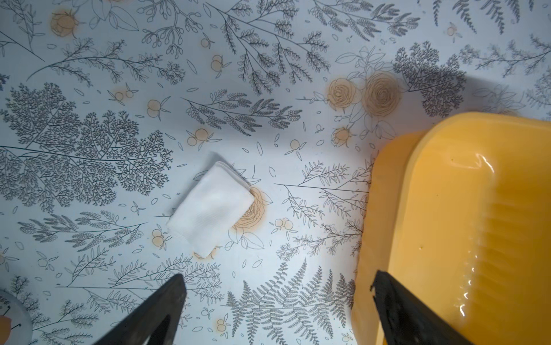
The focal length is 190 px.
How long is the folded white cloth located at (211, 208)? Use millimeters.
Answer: 76 mm
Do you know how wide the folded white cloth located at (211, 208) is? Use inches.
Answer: 2.0 in
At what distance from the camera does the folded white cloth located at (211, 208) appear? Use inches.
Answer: 7.0 in
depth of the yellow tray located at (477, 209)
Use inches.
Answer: 8.4 in
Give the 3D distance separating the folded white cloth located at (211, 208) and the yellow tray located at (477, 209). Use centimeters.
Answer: 28.2 cm
